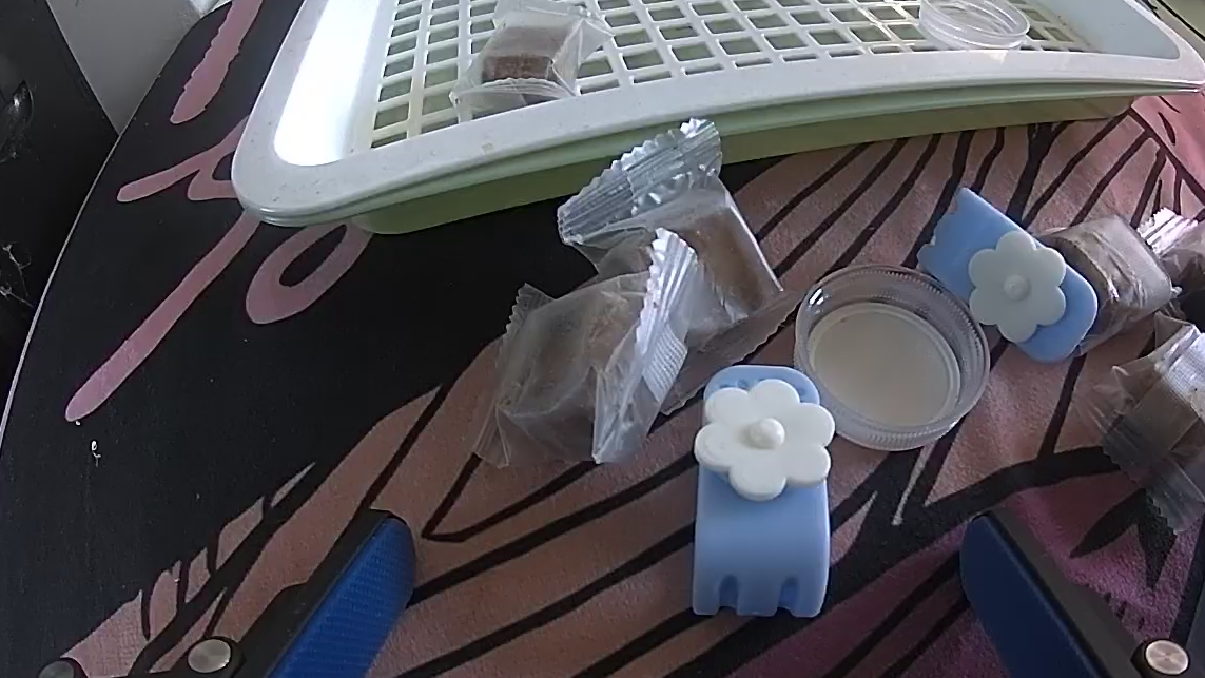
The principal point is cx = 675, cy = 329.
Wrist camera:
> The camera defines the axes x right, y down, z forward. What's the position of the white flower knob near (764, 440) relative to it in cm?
(1.3, 1.7, 9.9)
